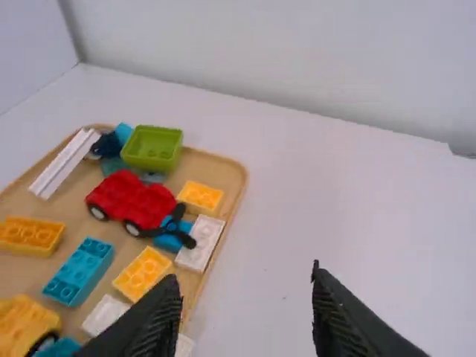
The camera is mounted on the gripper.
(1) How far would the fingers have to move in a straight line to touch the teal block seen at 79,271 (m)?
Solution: 0.24 meters.
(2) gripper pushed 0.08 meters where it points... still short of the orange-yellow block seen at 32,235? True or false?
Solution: True.
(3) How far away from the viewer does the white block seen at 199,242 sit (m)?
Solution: 0.31 meters.
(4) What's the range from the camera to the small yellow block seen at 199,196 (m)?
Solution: 0.34 meters.
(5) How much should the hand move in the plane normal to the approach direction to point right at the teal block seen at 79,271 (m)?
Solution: Left 0.16 meters / down 0.12 meters.
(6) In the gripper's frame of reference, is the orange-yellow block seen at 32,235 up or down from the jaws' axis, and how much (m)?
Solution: Down 0.11 meters.
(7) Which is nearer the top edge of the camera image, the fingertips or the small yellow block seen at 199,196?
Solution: The small yellow block seen at 199,196.
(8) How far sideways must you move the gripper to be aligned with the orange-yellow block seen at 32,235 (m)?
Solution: Left 0.22 meters.
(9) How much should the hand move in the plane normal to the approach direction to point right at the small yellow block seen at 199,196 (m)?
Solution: Left 0.05 meters / down 0.09 meters.
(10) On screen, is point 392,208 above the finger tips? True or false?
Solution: True.
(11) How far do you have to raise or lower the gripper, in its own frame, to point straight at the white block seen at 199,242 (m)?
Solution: Down 0.12 meters.
